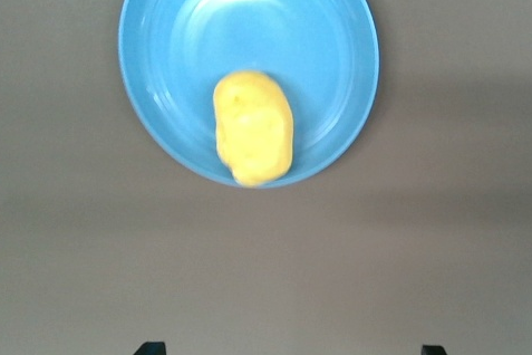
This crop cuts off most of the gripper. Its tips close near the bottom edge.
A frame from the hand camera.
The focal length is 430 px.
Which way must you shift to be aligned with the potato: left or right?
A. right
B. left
B.

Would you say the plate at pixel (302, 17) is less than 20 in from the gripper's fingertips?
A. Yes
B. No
A.

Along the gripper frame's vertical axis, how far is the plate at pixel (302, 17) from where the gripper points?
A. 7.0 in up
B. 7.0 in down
A.

